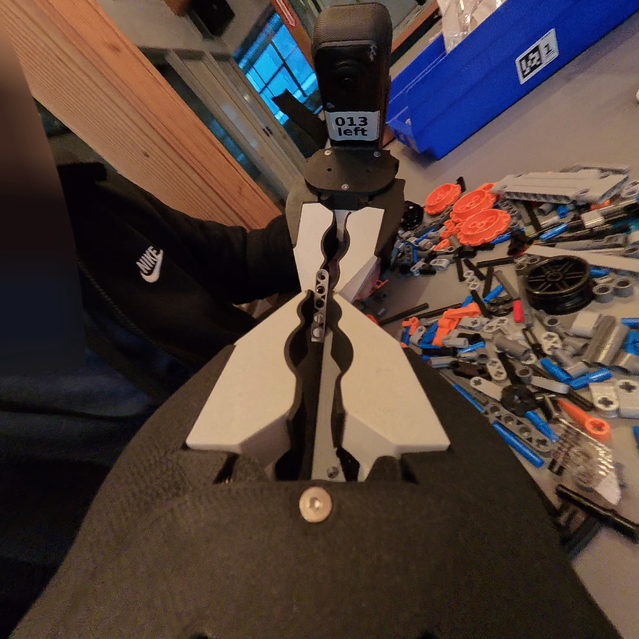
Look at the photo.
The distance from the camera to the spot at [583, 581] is 3.9 inches.
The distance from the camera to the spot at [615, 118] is 8.9 inches.
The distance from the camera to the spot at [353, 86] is 6.6 inches.
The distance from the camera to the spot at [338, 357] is 4.3 inches.
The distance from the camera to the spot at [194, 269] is 14.0 inches.
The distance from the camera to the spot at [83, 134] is 22.9 inches.
